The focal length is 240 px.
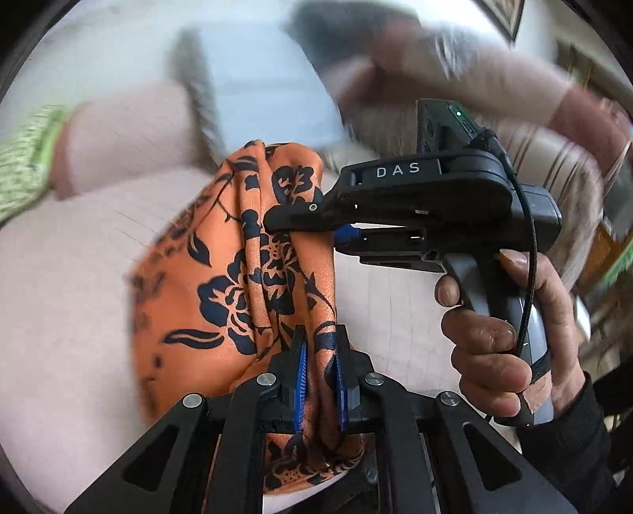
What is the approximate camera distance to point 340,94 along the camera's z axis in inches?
25.70

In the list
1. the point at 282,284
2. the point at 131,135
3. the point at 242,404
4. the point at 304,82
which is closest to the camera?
the point at 242,404

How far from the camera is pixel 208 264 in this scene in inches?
5.13

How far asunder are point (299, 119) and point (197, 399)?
645mm

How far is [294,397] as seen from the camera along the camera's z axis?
7.1cm

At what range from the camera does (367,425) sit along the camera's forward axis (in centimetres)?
6.2

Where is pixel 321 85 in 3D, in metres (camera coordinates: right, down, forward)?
(0.004, -0.500, 0.556)

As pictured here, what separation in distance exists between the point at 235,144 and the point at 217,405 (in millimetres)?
554

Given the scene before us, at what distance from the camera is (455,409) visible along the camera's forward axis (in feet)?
0.184

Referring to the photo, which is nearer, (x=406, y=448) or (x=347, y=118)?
(x=406, y=448)

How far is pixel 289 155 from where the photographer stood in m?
0.157

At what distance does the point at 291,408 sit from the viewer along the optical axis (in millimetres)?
67

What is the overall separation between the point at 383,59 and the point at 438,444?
818 mm

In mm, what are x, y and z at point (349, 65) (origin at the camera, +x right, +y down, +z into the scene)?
(95, -629, 585)

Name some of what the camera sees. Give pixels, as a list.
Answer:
- pale pink bed (71,285)
- orange cloth (253,273)

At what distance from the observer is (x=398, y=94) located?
0.549 meters

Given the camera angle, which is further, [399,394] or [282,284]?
[282,284]

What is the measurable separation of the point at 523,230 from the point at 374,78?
775 mm
